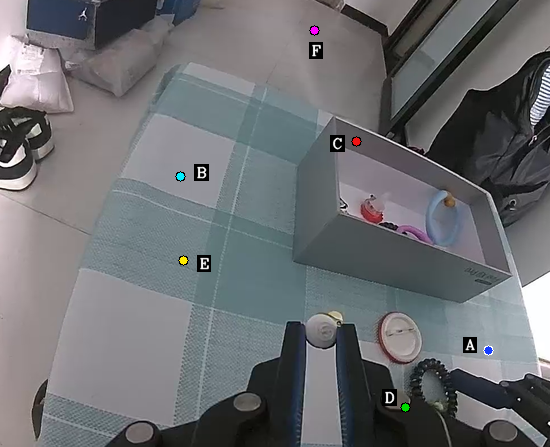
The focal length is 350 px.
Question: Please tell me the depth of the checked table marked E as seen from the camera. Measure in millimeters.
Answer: 215mm

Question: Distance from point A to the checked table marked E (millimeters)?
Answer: 285mm

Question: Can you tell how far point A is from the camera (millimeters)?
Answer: 272mm

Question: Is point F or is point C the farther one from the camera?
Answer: point F

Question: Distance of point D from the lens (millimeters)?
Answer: 69mm

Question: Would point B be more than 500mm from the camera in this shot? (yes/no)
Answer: no

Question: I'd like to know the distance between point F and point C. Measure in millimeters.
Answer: 1690mm

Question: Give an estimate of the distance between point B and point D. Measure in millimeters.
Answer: 220mm

